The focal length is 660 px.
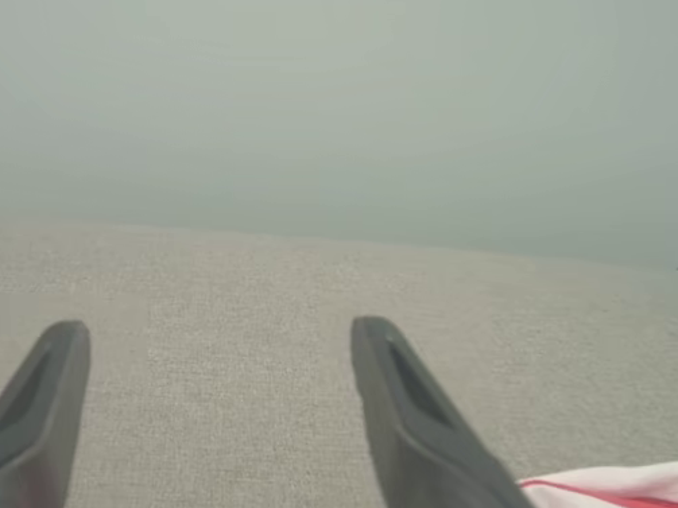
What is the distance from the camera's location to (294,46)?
2.436ft

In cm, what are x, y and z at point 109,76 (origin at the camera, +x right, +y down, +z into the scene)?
(-25.8, -20.2, 73.0)

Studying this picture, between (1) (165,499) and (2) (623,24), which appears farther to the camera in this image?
(2) (623,24)

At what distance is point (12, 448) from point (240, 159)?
73.8 centimetres

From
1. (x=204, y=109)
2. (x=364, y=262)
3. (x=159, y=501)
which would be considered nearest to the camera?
(x=159, y=501)

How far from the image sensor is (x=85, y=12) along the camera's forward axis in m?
0.699

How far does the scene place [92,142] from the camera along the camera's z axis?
2.491ft

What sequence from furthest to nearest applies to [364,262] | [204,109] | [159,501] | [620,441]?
[204,109] → [364,262] → [620,441] → [159,501]

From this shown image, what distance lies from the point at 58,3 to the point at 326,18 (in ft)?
0.952

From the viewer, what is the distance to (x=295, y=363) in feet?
1.134

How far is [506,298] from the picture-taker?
453 mm

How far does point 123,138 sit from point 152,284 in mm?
420

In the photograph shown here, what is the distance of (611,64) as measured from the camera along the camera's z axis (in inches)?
31.36

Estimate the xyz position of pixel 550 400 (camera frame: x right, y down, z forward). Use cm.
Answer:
(10.7, 7.6, 35.4)

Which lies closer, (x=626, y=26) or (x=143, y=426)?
(x=143, y=426)

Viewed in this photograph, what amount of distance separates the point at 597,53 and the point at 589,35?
0.076 ft

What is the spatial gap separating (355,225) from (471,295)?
1.336 feet

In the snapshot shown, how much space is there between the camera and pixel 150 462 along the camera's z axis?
0.268m

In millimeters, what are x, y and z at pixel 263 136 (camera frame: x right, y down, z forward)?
(-89, -137, 782)

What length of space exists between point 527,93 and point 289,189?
0.952ft

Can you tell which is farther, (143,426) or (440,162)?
(440,162)

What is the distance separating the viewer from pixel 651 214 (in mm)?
888

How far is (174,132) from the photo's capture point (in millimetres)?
767
